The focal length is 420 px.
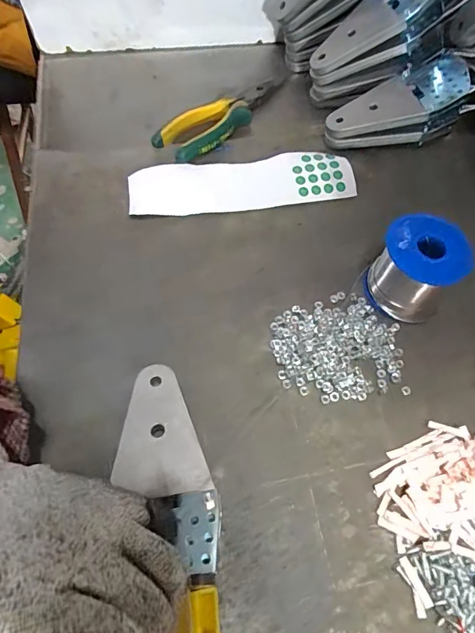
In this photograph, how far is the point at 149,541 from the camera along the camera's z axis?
0.171 meters

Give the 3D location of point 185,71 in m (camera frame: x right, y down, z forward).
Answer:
(-0.063, -0.299, 0.504)

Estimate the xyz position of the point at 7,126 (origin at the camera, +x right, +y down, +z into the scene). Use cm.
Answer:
(-62.2, -52.1, 114.3)

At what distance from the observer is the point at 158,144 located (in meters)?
0.423

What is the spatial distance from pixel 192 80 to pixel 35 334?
354mm

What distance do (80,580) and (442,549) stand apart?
231 mm

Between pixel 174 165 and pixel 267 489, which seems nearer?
pixel 267 489

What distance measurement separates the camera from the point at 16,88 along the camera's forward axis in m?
0.936

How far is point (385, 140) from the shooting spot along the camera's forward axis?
437 millimetres

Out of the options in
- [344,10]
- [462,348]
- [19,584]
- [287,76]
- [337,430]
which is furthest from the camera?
[287,76]

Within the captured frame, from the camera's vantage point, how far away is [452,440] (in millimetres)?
304

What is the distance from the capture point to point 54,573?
0.467 ft

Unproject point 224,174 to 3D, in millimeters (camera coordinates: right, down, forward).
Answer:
(-13, -144, 420)

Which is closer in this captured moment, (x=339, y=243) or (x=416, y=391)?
(x=416, y=391)

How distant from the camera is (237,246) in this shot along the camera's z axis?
38.1 cm

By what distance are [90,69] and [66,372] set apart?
386 millimetres

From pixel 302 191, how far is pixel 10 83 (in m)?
0.863

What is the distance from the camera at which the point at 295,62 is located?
495mm

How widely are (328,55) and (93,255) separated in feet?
1.054

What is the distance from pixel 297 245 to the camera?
1.260 feet

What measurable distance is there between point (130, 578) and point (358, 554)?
180mm

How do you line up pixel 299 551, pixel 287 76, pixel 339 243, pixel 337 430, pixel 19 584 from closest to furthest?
pixel 19 584 → pixel 299 551 → pixel 337 430 → pixel 339 243 → pixel 287 76

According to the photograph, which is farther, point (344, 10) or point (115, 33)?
point (115, 33)
